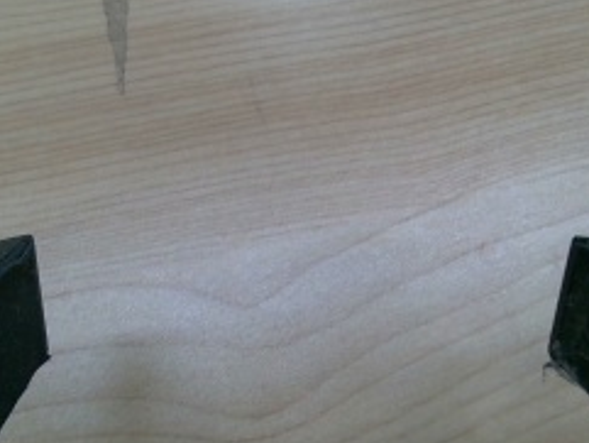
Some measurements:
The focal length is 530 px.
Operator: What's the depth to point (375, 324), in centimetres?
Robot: 13.0 cm
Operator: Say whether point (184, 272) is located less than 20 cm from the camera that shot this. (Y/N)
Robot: Y
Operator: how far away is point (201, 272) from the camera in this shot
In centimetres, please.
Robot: 13.2 cm
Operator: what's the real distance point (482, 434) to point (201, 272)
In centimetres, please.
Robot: 7.5 cm
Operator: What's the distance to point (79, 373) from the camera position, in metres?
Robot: 0.124 m
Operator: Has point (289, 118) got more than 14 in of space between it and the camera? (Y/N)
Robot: N
